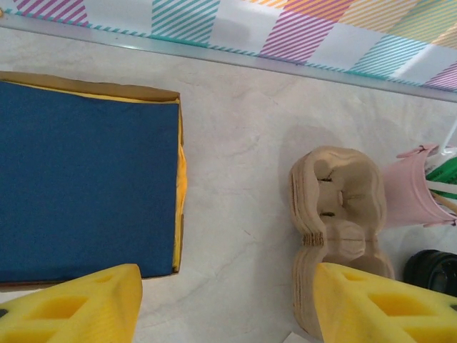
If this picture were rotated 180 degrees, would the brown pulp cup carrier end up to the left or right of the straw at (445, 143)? right
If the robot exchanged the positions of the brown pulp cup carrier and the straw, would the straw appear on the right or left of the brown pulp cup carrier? left
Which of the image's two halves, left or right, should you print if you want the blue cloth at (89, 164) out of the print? right
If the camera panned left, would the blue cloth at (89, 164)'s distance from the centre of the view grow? no
